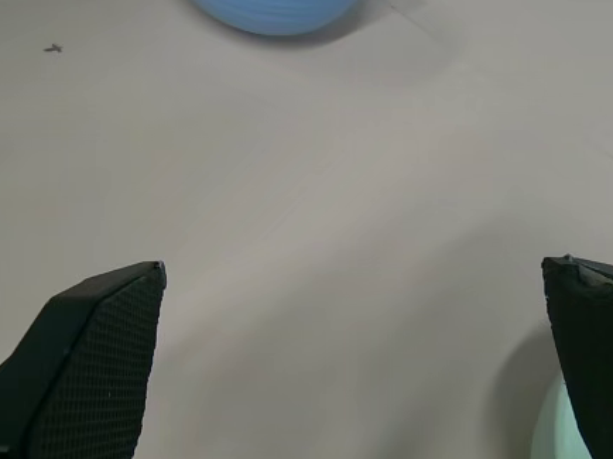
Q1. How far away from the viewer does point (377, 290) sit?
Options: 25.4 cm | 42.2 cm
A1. 25.4 cm

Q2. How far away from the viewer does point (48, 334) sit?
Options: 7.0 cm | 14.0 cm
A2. 7.0 cm

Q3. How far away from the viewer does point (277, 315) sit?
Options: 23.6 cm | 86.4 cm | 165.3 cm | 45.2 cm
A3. 23.6 cm

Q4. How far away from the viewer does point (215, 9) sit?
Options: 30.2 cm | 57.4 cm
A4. 30.2 cm

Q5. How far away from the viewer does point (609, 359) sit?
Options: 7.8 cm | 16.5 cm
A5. 7.8 cm

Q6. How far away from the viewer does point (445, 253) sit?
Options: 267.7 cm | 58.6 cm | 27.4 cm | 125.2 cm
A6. 27.4 cm

